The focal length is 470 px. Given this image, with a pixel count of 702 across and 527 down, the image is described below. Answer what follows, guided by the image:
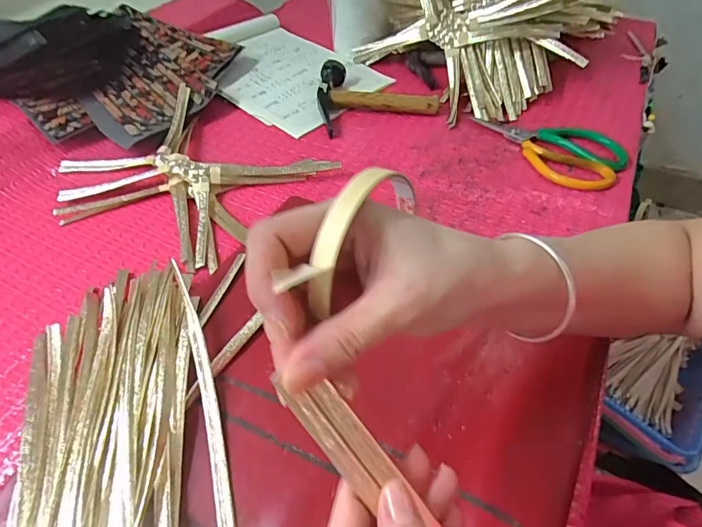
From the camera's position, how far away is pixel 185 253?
0.442 metres

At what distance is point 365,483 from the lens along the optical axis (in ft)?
0.582

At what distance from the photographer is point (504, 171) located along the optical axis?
20.44 inches

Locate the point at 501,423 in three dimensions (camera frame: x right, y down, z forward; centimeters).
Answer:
(10.0, 10.7, 31.0)

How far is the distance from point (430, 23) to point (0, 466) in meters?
0.652

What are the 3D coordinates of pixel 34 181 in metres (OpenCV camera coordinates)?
(-0.357, -0.092, 0.526)

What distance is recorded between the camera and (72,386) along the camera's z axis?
1.084 feet

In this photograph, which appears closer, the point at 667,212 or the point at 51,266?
the point at 51,266

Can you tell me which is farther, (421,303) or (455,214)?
(455,214)

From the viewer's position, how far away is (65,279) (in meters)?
0.433

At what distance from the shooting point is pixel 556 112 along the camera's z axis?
1.950 ft

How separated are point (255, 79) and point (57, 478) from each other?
0.552m

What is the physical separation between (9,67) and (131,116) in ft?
0.467

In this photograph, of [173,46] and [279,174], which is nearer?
[279,174]

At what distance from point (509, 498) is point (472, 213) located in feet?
0.912

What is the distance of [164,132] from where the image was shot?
22.36 inches

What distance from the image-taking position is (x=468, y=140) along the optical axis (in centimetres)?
56.2

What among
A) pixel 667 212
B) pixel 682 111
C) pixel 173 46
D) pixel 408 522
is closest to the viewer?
pixel 408 522

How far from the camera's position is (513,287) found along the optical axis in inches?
7.96

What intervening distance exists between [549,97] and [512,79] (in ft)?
0.189

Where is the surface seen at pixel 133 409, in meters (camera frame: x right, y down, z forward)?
(-0.143, 0.096, 0.306)

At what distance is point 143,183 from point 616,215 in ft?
1.627

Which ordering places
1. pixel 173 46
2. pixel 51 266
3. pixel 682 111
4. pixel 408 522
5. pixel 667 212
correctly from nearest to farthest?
pixel 408 522
pixel 51 266
pixel 173 46
pixel 682 111
pixel 667 212
